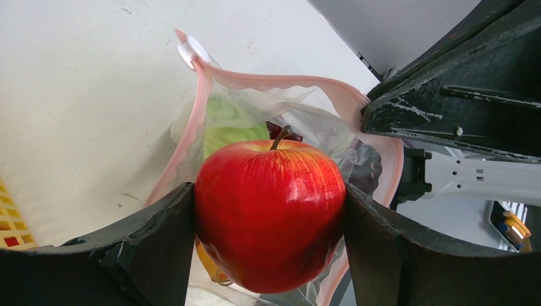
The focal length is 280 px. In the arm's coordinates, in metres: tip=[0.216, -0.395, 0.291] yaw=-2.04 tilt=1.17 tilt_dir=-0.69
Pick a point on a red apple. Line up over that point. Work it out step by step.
Red apple: at (271, 186)
Where the gripper would land: (271, 190)
Error right in the image: about -0.018 m
Error up in the image: about -0.004 m
Image right, in the arm's axes = (cos(yaw), sin(yaw)) = (cos(-2.04), sin(-2.04)) = (-0.452, -0.892)
Image up, in the arm's axes = (-sin(yaw), cos(yaw)) = (0.892, -0.452)
Move = error right * image right + error up * image up = -0.018 * (-0.452, -0.892) + (-0.004) * (0.892, -0.452) = (0.005, 0.018) m
Goal = tip + move = (0.216, -0.395) + (0.005, 0.018) = (0.221, -0.377) m
Length of the move = sqrt(0.005^2 + 0.018^2) = 0.019 m
Lined up to begin with (within 0.02 m)? 0.019 < 0.02, so yes
